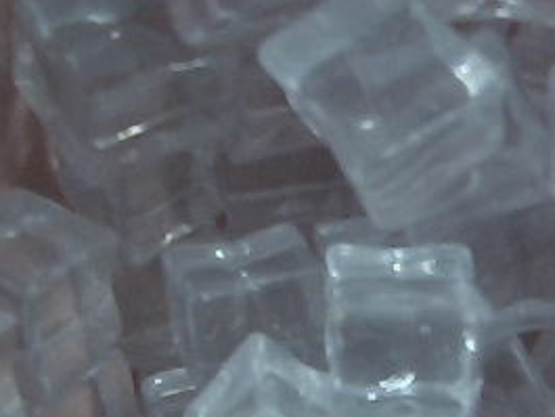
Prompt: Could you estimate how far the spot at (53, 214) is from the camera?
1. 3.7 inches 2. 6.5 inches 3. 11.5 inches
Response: 2

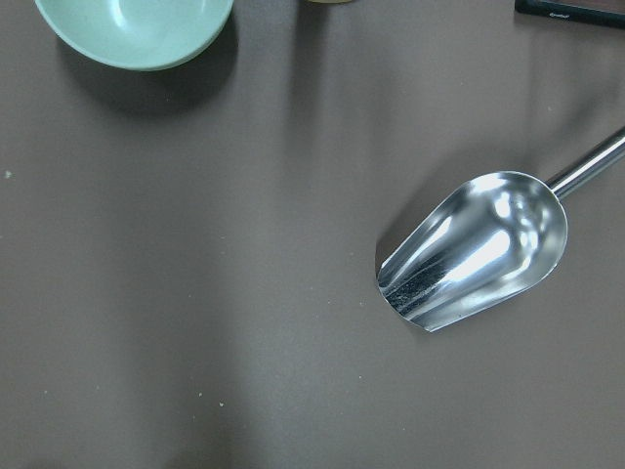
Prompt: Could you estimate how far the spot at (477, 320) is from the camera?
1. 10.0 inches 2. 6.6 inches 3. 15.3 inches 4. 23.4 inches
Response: 3

